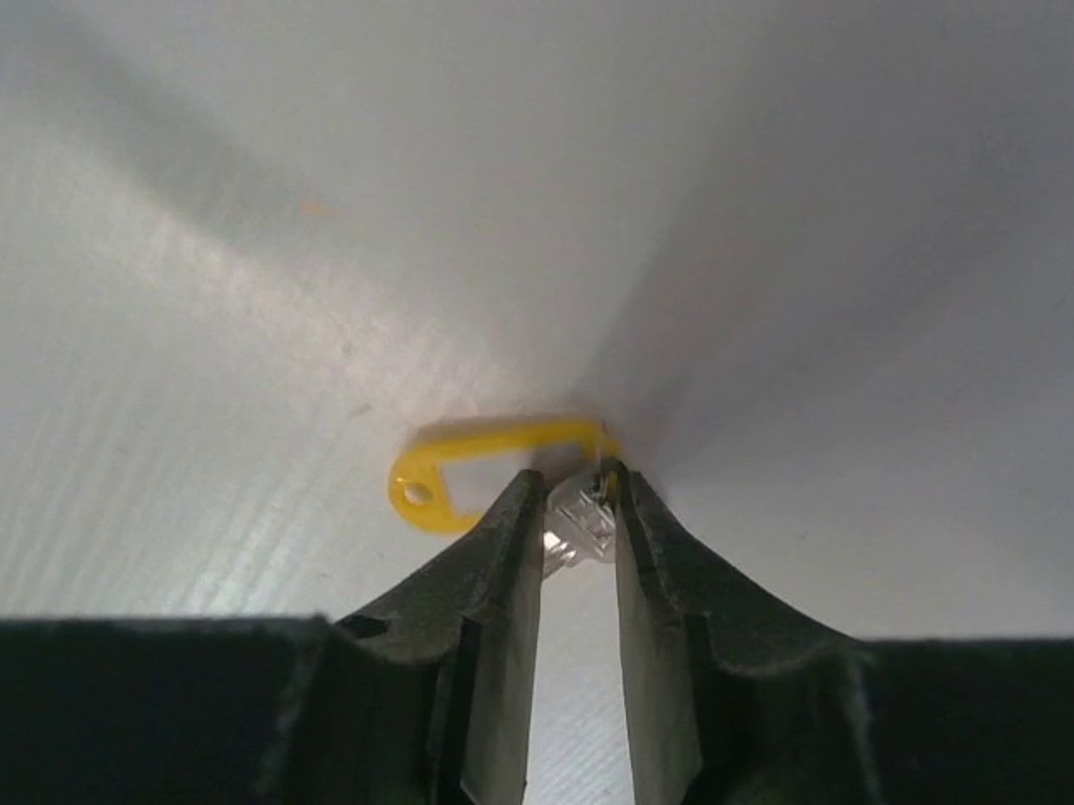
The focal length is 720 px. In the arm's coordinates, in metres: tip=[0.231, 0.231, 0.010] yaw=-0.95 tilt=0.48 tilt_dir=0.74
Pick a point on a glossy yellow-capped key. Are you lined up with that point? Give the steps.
Glossy yellow-capped key: at (464, 460)
Where the gripper would land: (578, 485)
Offset right in the picture ≈ -0.024 m
Offset up in the picture ≈ 0.004 m
Picture right, in the arm's axes = (cos(yaw), sin(yaw)) = (cos(-0.95), sin(-0.95)) = (0.582, -0.813)
Picture up, in the arm's axes = (-sin(yaw), cos(yaw)) = (0.813, 0.582)
Move = offset right · picture right + offset up · picture up = -0.024 · (0.582, -0.813) + 0.004 · (0.813, 0.582) = (-0.011, 0.022) m
Goal = tip + move = (0.231, 0.231) + (-0.011, 0.022) = (0.220, 0.253) m
Length of the move = √((-0.011)² + 0.022²) = 0.025 m
Lined up (within 0.02 m)? 0.025 ≥ 0.02, so no
